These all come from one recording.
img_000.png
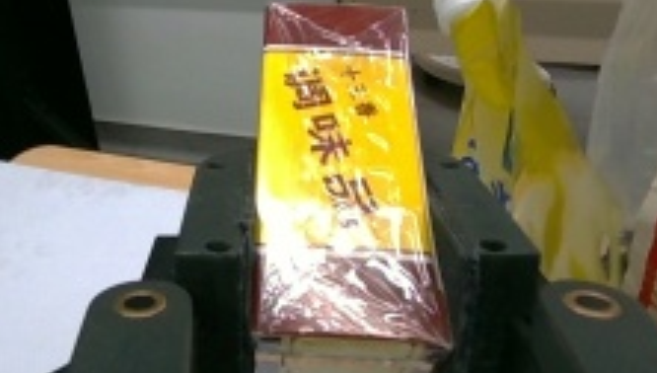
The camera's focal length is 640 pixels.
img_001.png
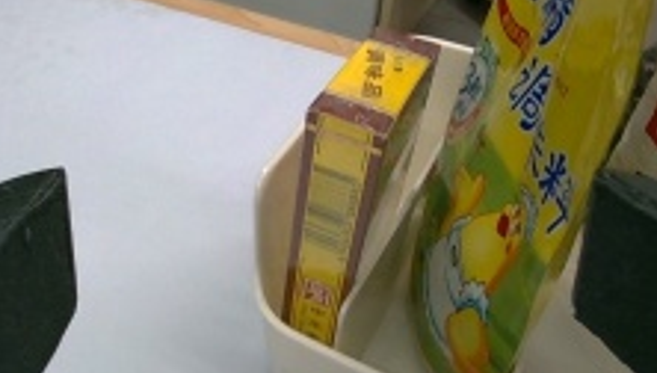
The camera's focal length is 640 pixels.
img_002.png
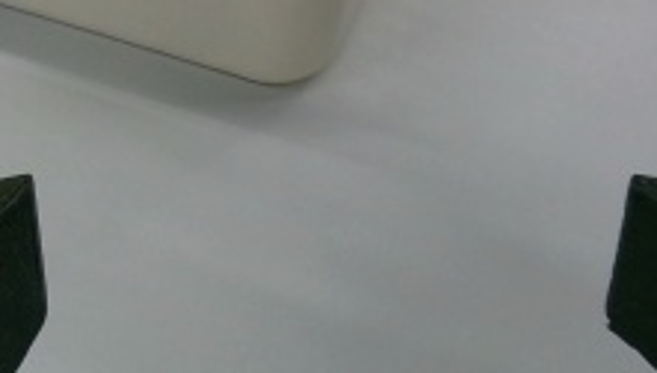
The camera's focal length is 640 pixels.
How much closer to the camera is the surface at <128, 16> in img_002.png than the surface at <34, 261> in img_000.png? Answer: 20.8 cm
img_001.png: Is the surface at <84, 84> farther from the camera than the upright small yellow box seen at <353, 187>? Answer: Yes
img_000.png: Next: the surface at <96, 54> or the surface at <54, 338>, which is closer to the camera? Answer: The surface at <54, 338>
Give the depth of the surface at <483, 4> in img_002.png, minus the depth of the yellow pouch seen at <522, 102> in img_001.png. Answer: 6.9 cm
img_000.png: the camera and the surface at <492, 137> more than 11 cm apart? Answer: Yes
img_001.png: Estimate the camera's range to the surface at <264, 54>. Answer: About 44.5 cm
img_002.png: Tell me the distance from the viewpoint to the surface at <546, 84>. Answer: About 23.4 cm
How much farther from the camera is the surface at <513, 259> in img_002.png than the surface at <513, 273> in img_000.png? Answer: 11.1 cm
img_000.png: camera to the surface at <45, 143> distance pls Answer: About 144.3 cm
